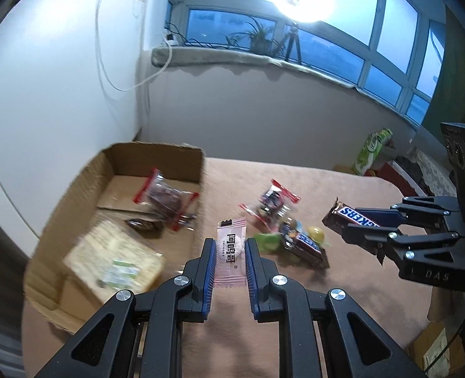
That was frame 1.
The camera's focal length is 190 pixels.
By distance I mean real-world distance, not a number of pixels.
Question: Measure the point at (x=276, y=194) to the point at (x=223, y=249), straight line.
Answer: 179 mm

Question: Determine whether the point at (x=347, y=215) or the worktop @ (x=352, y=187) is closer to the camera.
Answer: the point at (x=347, y=215)

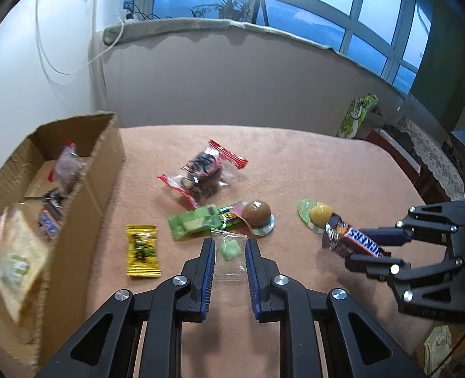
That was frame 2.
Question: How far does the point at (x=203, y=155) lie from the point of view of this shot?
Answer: 204 mm

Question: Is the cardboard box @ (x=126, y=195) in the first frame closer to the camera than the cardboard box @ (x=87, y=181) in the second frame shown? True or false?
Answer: false

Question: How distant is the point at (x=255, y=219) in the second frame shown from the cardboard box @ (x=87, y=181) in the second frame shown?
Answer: 152 mm

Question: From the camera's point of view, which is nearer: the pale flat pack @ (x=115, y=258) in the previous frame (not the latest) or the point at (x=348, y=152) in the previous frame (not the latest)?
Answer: the pale flat pack @ (x=115, y=258) in the previous frame (not the latest)

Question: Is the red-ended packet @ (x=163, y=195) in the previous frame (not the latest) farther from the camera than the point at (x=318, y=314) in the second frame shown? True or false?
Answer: true

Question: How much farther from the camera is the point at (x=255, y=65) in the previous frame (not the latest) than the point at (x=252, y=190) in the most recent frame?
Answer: 372 mm

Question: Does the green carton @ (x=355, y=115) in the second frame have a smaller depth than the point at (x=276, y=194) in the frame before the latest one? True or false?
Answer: false

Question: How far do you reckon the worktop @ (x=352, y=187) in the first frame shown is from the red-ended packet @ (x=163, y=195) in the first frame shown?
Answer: 396 mm

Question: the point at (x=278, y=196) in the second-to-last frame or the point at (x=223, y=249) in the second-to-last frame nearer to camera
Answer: the point at (x=223, y=249) in the second-to-last frame

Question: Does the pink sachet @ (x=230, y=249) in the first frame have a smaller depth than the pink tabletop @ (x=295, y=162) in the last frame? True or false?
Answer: true

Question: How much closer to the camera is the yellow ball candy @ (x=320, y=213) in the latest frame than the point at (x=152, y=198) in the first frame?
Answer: 30 mm

